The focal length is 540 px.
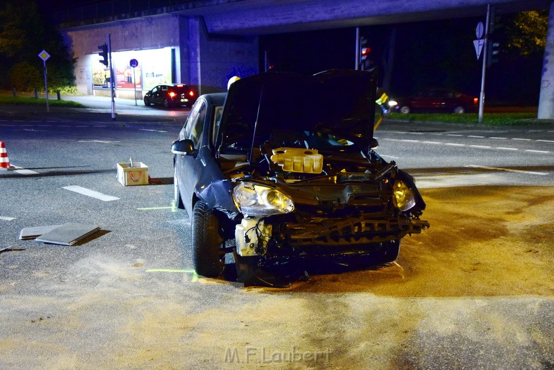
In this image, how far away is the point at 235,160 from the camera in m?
5.53

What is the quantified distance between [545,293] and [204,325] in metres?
2.96

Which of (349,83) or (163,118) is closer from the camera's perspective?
(349,83)

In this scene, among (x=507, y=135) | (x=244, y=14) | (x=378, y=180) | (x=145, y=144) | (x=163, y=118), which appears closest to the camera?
(x=378, y=180)

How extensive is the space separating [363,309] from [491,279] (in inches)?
57.5

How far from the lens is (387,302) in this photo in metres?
4.55

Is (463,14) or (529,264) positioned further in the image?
(463,14)

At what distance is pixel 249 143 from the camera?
5820mm

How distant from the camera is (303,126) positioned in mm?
6059

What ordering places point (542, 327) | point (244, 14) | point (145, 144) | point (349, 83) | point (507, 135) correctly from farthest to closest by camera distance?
point (244, 14) → point (507, 135) → point (145, 144) → point (349, 83) → point (542, 327)

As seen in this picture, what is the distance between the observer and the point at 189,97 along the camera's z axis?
3312 cm

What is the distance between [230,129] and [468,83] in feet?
140

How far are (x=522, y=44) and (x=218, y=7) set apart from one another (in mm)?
17479

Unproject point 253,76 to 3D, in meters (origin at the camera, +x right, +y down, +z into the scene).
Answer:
(-0.23, -1.05, 5.29)

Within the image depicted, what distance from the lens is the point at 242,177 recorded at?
194 inches

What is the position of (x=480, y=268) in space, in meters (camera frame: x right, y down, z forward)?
(2.00, 0.83, 5.37)

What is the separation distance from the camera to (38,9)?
4425cm

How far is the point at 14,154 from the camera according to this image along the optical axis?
13156 millimetres

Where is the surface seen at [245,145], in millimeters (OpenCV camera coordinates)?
(-336, -414, 5781)

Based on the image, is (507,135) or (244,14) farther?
(244,14)

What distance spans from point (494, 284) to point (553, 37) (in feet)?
73.3

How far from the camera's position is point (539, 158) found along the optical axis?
1259 centimetres

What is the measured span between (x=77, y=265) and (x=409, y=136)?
14599 millimetres
